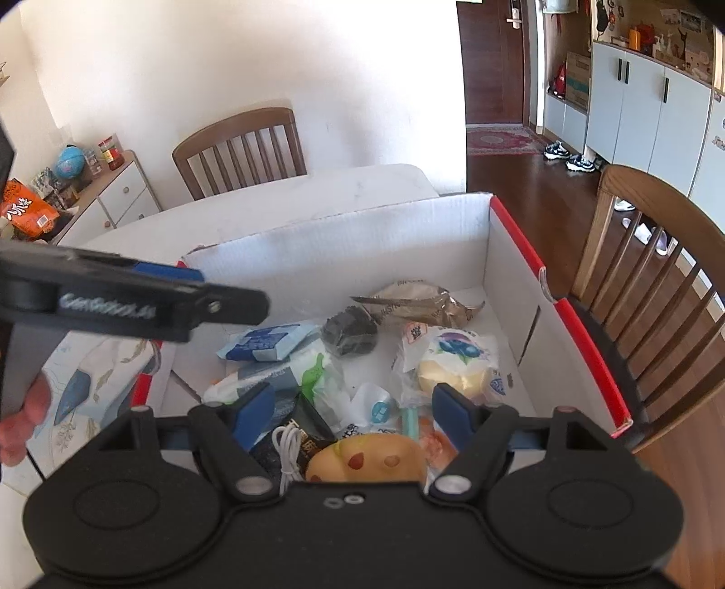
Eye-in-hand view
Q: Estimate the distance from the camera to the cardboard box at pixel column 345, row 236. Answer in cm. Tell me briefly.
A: It's 27.0 cm away.
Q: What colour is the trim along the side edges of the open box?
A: Red
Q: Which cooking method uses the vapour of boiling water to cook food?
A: Steaming
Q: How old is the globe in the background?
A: Its age cannot be determined from the photo.
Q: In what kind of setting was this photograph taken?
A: A home interior
